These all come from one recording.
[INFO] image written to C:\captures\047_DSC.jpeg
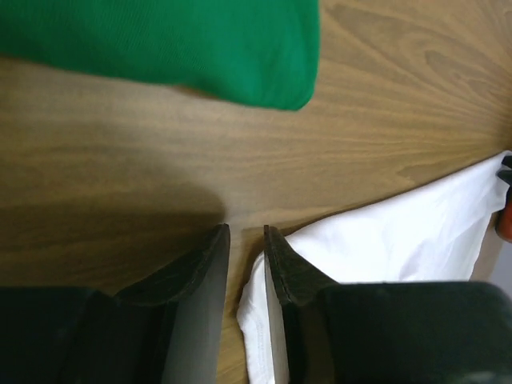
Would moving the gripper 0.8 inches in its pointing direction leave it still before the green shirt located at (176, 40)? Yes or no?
no
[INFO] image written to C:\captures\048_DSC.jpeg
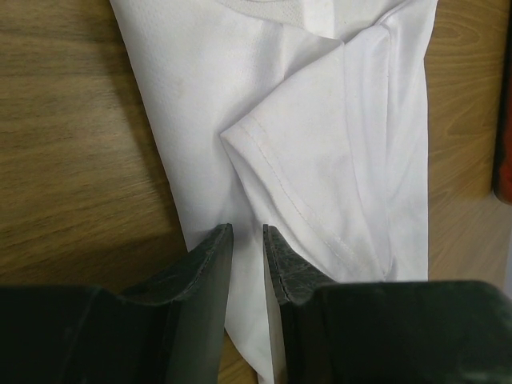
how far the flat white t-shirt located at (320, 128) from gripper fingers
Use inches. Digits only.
3.0
